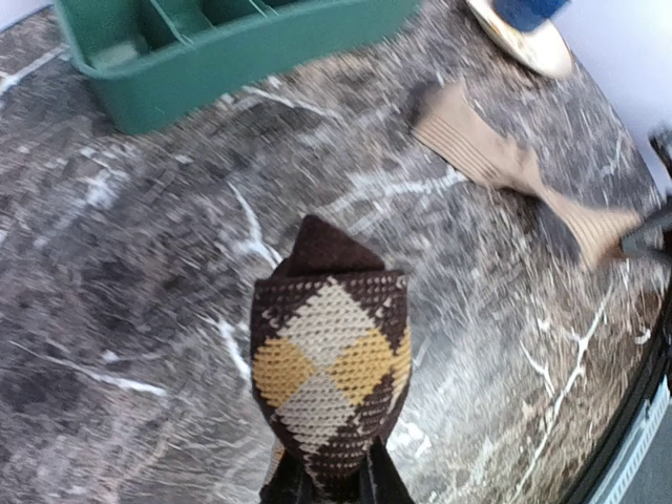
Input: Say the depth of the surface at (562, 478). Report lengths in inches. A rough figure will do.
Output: 10 inches.
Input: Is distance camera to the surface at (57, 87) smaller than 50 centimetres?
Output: Yes.
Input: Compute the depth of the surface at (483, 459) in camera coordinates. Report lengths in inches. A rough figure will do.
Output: 10 inches.
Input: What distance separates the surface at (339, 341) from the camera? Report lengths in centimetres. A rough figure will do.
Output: 7 centimetres.
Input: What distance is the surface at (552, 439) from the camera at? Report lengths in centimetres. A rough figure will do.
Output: 26 centimetres.
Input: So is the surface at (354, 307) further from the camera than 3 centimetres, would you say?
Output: Yes.
